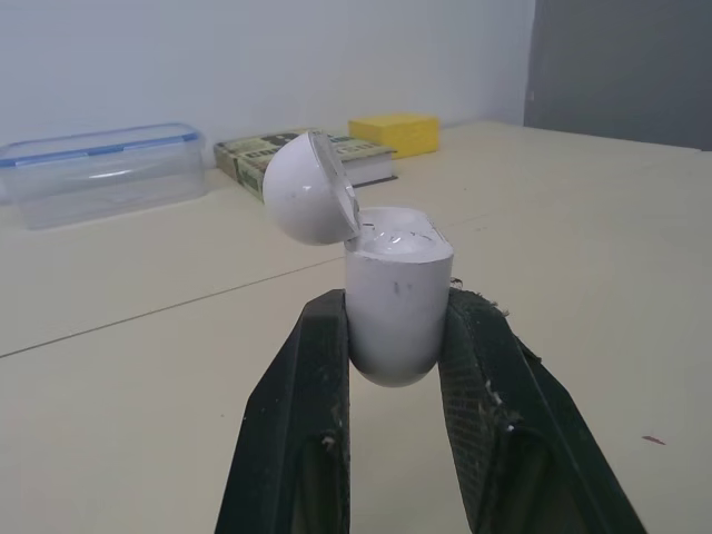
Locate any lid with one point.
(x=309, y=189)
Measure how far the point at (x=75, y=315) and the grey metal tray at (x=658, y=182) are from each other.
I can't see the grey metal tray here.
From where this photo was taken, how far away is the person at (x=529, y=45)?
I can't tell, because I don't see any person.
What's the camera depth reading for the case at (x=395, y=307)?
0.077 meters or so.
